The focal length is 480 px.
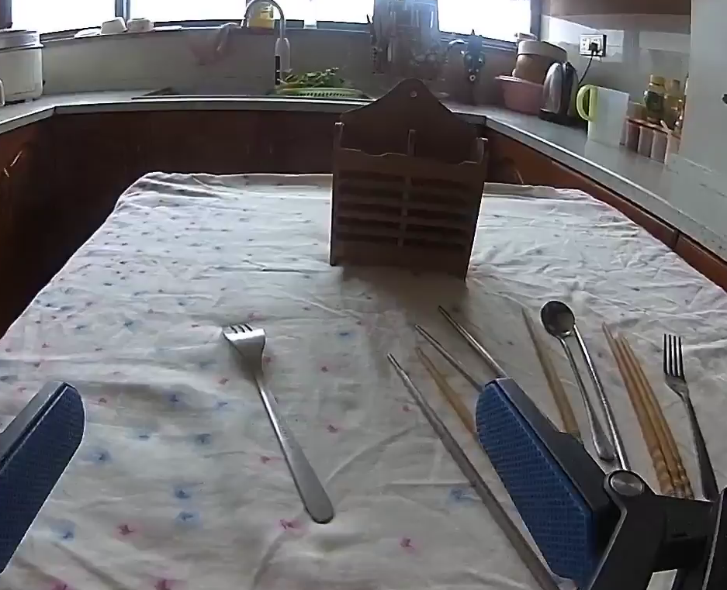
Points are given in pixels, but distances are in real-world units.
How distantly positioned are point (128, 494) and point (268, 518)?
0.237ft

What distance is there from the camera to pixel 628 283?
506mm

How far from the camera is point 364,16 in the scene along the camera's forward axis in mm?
1876

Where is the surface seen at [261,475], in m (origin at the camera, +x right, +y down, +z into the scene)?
(-0.051, 0.097, 0.237)

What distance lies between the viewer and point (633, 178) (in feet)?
2.614

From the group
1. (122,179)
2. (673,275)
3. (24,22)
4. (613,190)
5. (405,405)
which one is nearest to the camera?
(405,405)

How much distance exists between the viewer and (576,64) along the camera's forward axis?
1710mm

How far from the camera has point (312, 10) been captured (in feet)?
5.882

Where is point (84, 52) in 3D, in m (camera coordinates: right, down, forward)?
(-1.187, -1.055, 1.628)

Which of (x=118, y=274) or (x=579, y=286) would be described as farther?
(x=579, y=286)

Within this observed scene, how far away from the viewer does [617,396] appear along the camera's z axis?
1.062 ft

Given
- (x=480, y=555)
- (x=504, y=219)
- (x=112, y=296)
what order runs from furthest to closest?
1. (x=504, y=219)
2. (x=112, y=296)
3. (x=480, y=555)

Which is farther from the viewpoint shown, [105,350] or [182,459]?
[105,350]

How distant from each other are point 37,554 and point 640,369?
0.427 m

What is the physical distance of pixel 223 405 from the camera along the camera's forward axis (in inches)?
11.00

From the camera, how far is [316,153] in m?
1.440

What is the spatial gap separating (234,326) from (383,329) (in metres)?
0.116

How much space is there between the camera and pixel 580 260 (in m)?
0.550

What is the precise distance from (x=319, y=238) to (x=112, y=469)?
36.1 cm

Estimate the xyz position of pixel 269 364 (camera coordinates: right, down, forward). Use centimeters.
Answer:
(-6.3, 4.9, 32.3)

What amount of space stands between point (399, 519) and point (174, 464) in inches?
4.78

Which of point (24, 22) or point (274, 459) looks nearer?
point (274, 459)

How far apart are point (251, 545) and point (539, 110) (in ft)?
5.844
